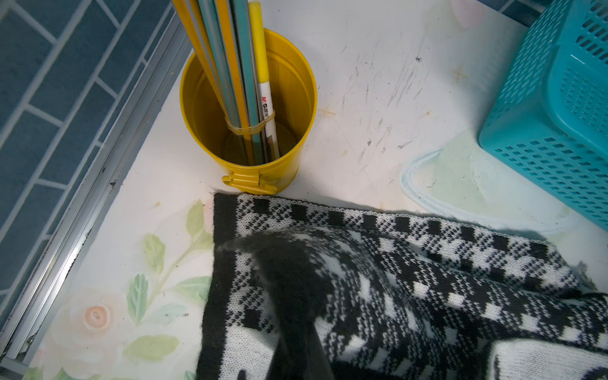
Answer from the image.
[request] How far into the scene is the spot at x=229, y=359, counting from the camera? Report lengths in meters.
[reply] It's 0.221 m away.
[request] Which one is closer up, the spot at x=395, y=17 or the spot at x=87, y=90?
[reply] The spot at x=87, y=90 is nearer the lens.
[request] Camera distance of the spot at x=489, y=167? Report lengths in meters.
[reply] 0.283 m, roughly.
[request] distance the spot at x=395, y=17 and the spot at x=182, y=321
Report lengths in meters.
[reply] I get 0.454 m.
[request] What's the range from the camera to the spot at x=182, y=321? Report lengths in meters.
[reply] I'd say 0.233 m.
